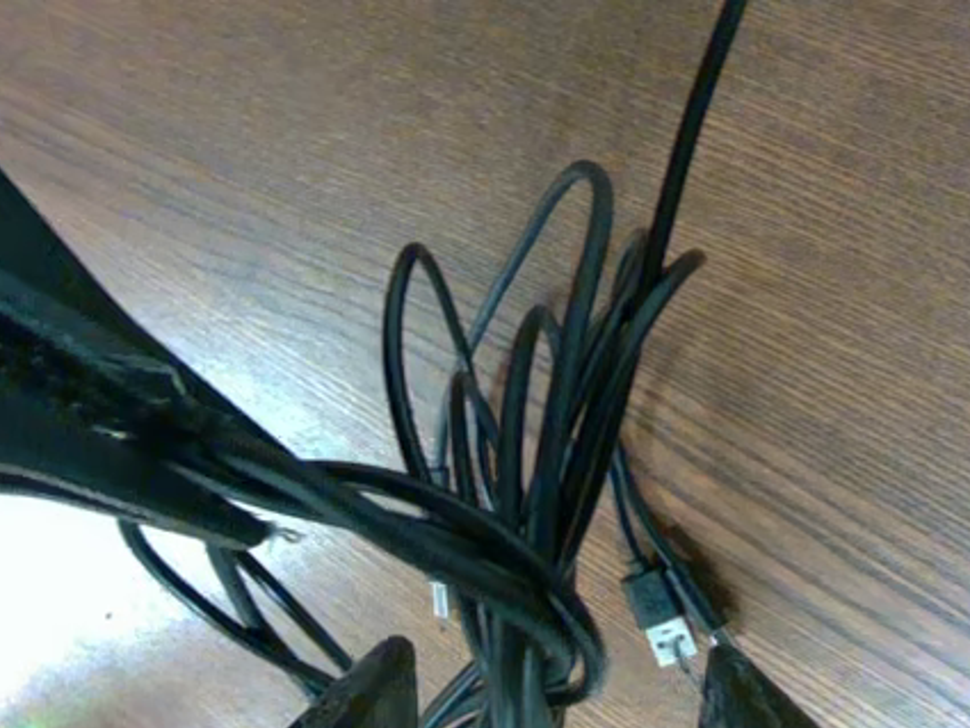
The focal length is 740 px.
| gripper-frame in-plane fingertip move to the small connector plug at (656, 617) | 2.8 centimetres right, 8.2 centimetres down |
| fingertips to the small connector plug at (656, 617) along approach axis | 10.9 centimetres |
